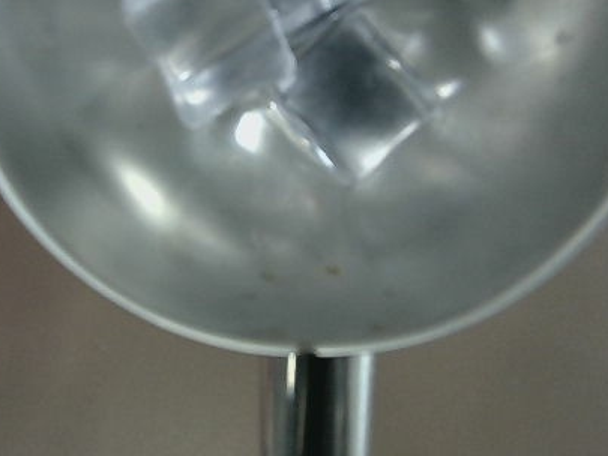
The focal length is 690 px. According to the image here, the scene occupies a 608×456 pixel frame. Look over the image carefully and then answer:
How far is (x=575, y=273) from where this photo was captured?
339 millimetres

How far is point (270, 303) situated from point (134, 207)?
0.113 ft

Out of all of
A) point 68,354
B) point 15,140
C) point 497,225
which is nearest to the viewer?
point 15,140

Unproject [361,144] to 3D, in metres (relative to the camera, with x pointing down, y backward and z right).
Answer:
(-0.018, -0.147, 0.012)

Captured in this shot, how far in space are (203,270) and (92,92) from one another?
0.046 m

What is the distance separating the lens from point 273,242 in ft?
0.433

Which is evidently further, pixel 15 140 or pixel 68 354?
pixel 68 354

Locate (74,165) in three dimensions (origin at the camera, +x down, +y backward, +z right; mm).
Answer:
(-12, -129, -44)

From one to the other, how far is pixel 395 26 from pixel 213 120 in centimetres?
4.7

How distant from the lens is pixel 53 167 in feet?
0.415

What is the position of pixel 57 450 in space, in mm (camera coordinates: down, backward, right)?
(108, -332, -120)

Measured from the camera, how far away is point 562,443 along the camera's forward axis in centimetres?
36.9

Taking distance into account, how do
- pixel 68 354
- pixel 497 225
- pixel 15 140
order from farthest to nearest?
pixel 68 354, pixel 497 225, pixel 15 140

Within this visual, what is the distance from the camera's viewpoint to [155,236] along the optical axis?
12.8 centimetres

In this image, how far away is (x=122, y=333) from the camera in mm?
318

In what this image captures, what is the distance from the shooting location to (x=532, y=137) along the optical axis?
156 millimetres

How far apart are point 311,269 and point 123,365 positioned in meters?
0.222

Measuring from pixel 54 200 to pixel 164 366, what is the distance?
0.709 ft

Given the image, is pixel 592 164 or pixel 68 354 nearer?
pixel 592 164

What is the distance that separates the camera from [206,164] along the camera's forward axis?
14.0cm

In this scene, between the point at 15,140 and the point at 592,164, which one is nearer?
the point at 15,140

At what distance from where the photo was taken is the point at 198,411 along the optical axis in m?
0.336

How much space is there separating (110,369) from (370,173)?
0.721ft
